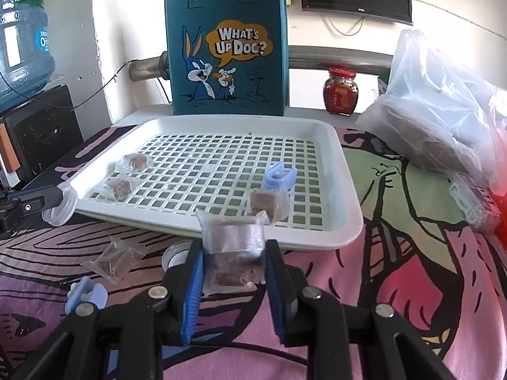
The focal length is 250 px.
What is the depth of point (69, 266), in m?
0.187
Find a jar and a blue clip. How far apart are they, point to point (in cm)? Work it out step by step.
Jar: pixel (339, 91), depth ~ 47.1 cm
Blue clip: pixel (276, 179), depth ~ 23.4 cm
Gap in the image plane ~ 26.6 cm
Depth gap = 47.1 - 23.4 = 23.7 cm
Straight-line distance = sqrt(gap in the image plane**2 + depth gap**2) = sqrt(26.6**2 + 23.7**2) = 35.6 cm
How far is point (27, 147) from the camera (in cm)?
37.4
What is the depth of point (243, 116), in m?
0.382
